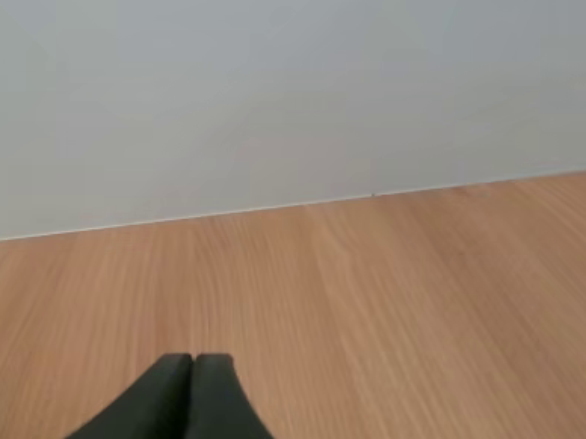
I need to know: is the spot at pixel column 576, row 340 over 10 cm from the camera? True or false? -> true
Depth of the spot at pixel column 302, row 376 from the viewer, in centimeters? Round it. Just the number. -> 32
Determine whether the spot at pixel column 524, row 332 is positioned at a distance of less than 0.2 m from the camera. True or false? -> false
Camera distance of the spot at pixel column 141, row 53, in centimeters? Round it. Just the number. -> 43
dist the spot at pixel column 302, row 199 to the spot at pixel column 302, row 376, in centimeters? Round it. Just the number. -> 21
